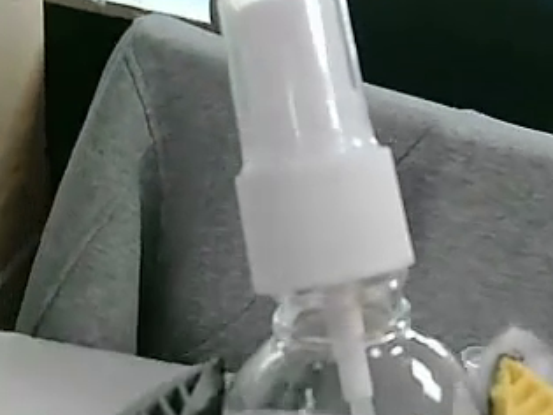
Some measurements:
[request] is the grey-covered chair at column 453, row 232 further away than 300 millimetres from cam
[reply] Yes.
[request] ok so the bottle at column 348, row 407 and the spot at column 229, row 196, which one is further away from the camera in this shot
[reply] The spot at column 229, row 196.
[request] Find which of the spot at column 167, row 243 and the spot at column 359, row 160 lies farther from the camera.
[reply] The spot at column 167, row 243.
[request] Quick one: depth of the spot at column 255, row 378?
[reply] 143 millimetres.
